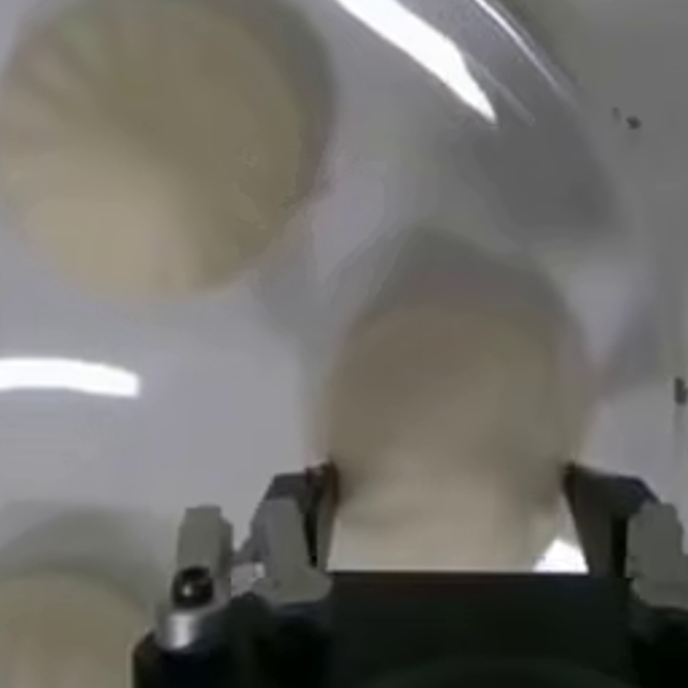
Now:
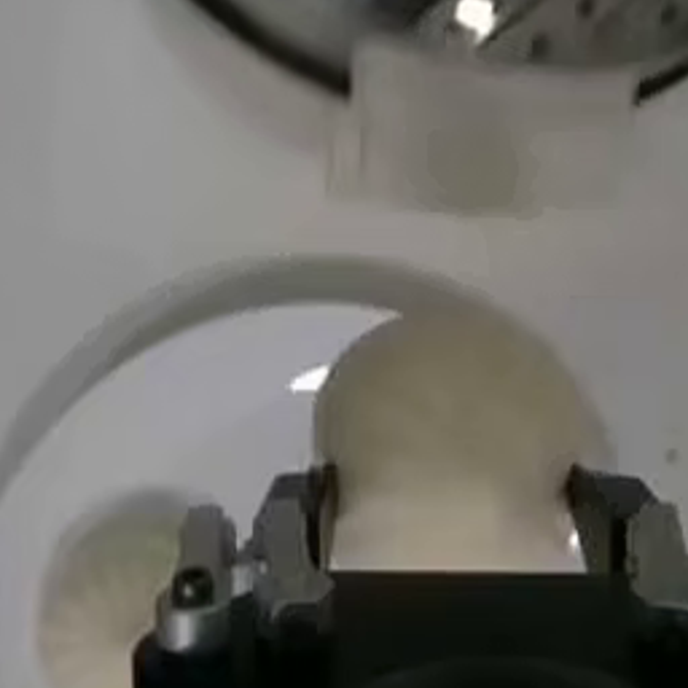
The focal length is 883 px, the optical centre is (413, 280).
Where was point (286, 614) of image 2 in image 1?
on the gripper
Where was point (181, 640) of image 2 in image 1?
on the gripper
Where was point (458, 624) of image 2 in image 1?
on the gripper
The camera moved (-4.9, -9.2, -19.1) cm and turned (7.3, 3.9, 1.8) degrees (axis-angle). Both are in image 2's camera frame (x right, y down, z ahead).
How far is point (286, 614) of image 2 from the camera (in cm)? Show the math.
Match in image 1: it moves with the camera, so can't triangulate
Depth ≈ 14.5 cm
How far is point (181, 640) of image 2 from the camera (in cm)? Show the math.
Match in image 1: it moves with the camera, so can't triangulate
Depth ≈ 14.1 cm
